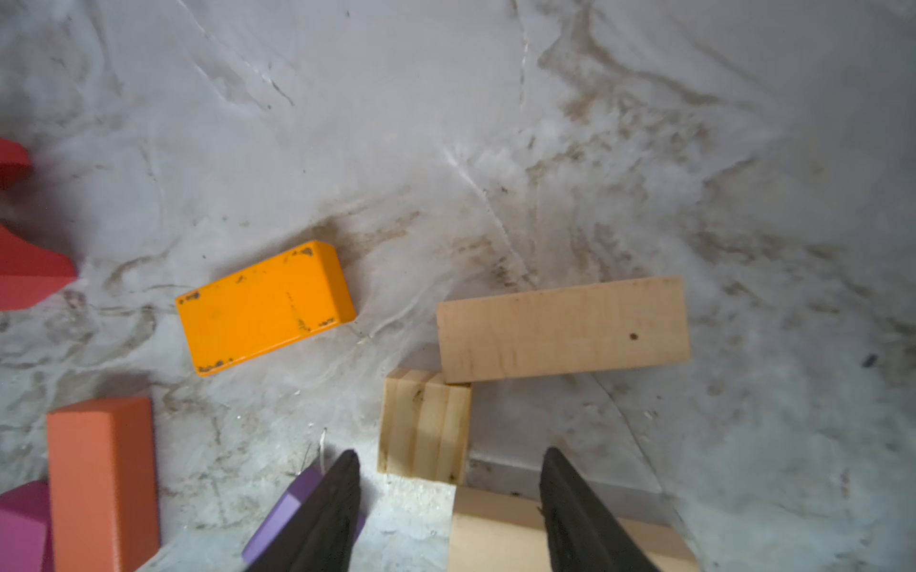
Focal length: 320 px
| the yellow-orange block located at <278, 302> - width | 3 centimetres |
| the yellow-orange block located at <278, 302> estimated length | 6 centimetres |
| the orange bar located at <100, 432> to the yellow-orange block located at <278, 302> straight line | 8 centimetres |
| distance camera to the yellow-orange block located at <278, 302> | 11 centimetres |
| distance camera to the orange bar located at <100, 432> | 12 centimetres |
